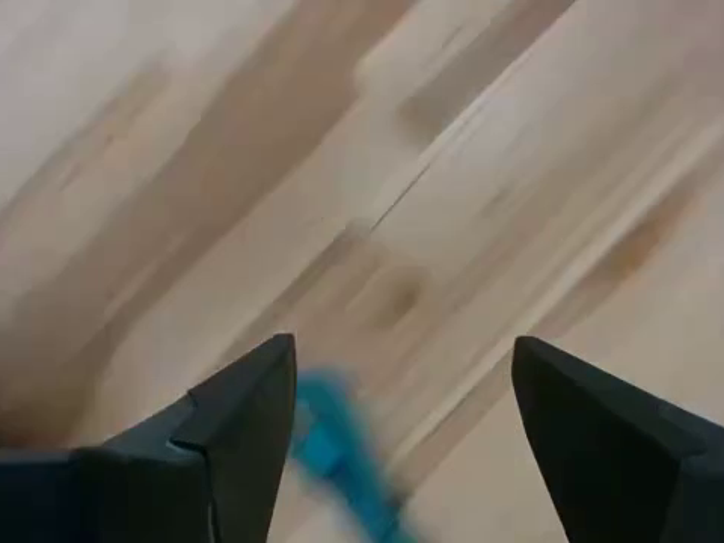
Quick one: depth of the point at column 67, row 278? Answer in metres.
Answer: I'd estimate 0.187m.
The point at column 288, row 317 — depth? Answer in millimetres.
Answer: I'd say 201mm.
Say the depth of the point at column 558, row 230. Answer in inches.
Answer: 8.5in, roughly.
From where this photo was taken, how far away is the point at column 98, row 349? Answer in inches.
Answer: That's 7.5in.
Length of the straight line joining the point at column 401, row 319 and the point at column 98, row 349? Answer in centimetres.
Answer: Close to 12.1cm.
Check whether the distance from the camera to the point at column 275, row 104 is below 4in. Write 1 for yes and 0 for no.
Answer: 0
